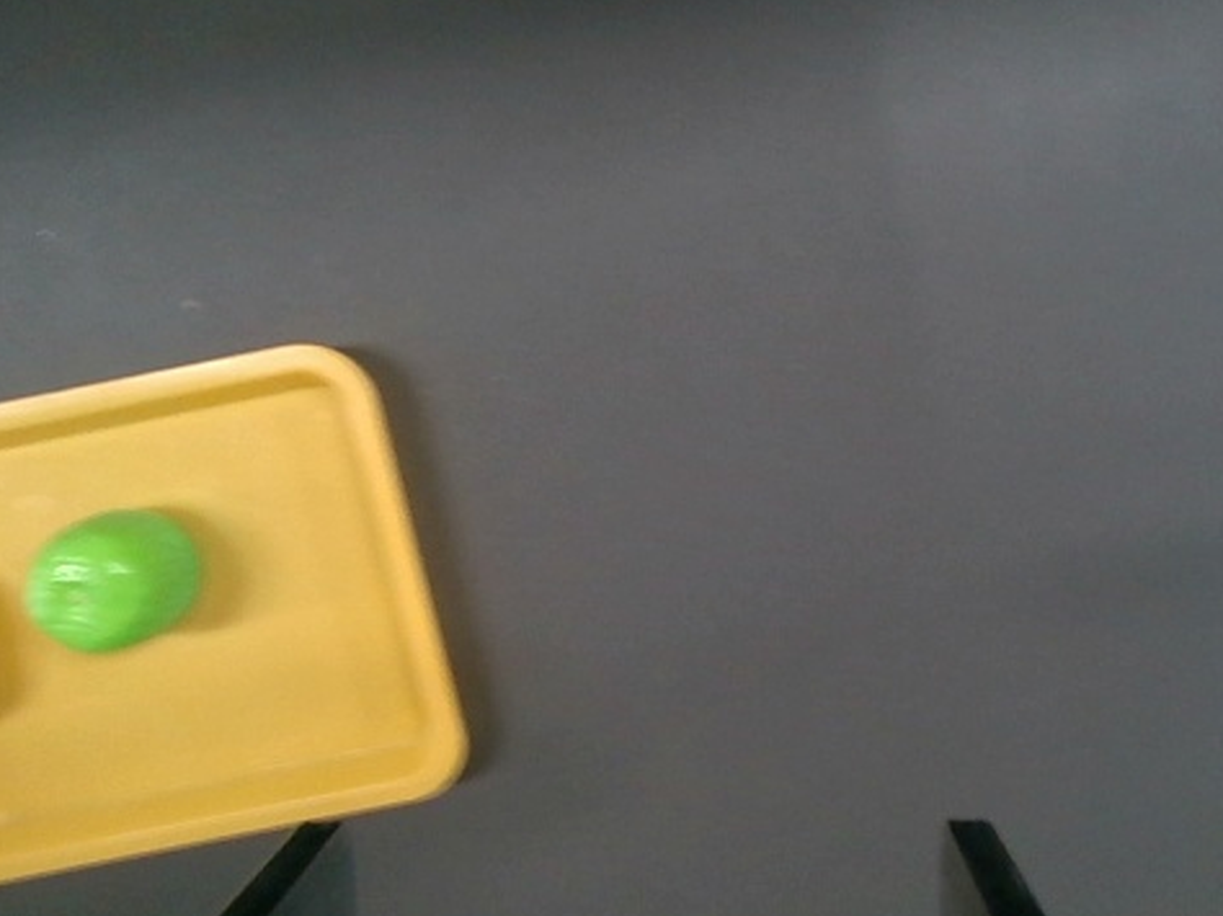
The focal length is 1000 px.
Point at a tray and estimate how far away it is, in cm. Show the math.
Location: (300, 700)
Edges: (89, 388), (180, 843)
Size in the image = √((180 - 89)² + (843 - 388)²) = 464 px
Physical size ≈ 26.4 cm
Distance from the camera = focal length · physical size / size in the image = 1000 · 26.4 / 464 = 56.9 cm
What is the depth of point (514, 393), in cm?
55.6
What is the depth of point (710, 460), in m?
0.570
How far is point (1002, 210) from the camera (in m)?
0.552
